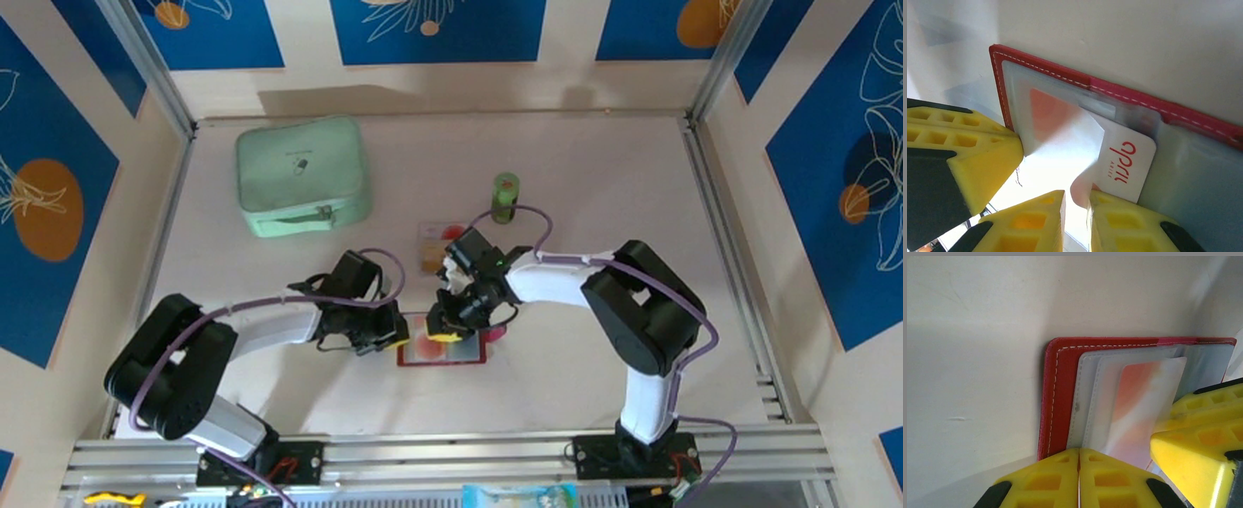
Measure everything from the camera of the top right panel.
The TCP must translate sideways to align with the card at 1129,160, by 1.8 centimetres to the right.
